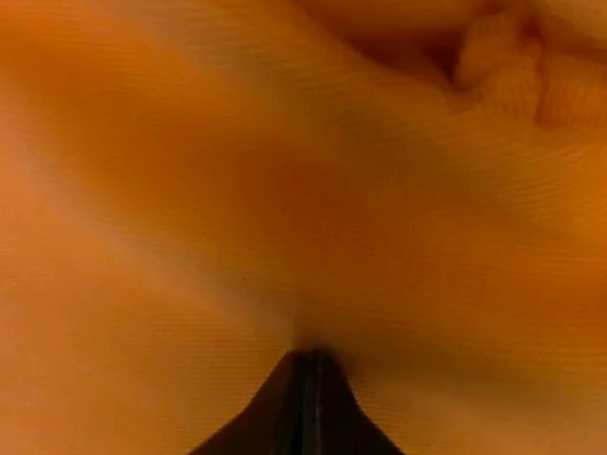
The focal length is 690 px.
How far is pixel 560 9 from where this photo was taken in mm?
104

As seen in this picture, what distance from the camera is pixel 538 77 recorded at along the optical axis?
11.5 centimetres

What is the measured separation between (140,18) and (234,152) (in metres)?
0.029

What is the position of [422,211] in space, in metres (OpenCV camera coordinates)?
(0.022, -0.003, 0.125)

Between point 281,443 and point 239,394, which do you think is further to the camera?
point 239,394

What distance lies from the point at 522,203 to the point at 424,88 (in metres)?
0.026

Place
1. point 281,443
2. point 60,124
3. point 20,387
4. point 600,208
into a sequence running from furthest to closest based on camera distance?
point 20,387 → point 60,124 → point 600,208 → point 281,443

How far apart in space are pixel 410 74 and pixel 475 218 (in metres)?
0.028

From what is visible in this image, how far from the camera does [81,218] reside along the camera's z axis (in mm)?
145

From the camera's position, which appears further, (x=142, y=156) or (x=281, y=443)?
(x=142, y=156)

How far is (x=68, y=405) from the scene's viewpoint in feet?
0.537

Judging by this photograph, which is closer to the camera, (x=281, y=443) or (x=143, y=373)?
(x=281, y=443)

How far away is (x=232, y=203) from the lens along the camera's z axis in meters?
0.130

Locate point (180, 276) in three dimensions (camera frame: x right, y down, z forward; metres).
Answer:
(-0.025, 0.010, 0.141)

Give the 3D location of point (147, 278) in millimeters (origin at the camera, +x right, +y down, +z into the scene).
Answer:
(-33, 11, 148)

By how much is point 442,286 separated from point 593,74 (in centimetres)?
4.4

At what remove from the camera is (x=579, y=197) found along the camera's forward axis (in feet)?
0.373

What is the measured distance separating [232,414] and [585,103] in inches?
3.73

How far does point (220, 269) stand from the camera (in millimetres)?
133

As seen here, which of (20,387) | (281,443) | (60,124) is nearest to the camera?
(281,443)

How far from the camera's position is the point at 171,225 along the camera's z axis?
133mm

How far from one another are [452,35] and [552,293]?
0.158 feet

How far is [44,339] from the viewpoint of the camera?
0.162 meters
